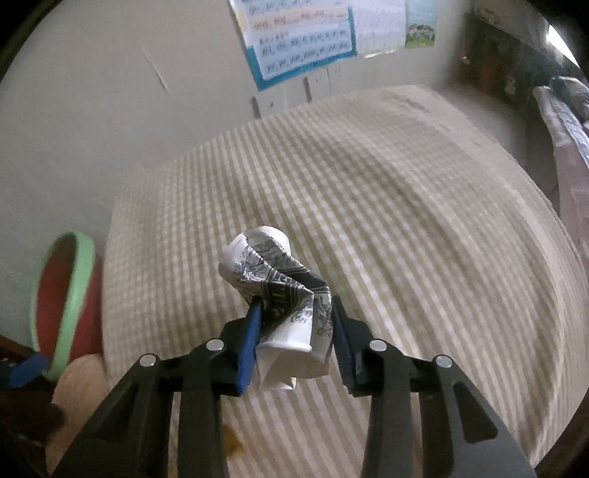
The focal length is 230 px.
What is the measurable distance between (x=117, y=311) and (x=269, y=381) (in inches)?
7.18

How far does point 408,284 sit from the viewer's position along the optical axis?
0.470 feet

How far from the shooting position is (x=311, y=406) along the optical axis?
0.388ft

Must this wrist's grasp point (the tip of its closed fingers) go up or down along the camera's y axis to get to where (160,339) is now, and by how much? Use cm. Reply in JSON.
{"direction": "down", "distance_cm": 3.9}

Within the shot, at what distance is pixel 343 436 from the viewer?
0.10 meters

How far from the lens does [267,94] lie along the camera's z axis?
18.64 inches

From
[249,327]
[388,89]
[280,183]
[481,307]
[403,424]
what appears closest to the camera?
[403,424]

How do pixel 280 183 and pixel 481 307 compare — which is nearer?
pixel 481 307

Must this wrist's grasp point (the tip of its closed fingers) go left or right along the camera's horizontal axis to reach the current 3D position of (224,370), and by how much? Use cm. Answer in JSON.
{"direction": "left", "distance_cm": 2.5}

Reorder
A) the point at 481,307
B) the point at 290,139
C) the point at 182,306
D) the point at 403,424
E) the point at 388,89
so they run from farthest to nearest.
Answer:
the point at 388,89 → the point at 290,139 → the point at 182,306 → the point at 481,307 → the point at 403,424

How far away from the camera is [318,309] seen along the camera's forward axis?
9.9 cm

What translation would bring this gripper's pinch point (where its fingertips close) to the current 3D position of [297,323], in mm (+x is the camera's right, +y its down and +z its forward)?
(0, -4, -36)

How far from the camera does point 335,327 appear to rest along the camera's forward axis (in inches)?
3.64

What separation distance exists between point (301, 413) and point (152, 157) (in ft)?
1.68

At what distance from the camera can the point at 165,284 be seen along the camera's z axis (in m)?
0.18

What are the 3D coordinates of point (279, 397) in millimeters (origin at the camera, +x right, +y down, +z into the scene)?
(-10, 97, 124)

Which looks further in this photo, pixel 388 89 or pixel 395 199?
pixel 388 89

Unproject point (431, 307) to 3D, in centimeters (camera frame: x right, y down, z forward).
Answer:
(9.5, 4.1, 13.2)

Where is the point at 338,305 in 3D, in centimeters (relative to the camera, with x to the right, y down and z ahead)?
(2.1, 2.6, 10.2)

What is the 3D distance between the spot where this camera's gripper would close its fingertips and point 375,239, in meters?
0.08

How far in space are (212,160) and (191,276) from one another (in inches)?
5.78

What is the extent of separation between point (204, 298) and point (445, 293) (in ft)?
0.59

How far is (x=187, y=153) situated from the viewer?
0.27m

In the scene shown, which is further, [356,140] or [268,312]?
[356,140]

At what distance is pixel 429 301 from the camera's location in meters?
0.14

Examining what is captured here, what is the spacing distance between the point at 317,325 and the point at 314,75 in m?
0.67
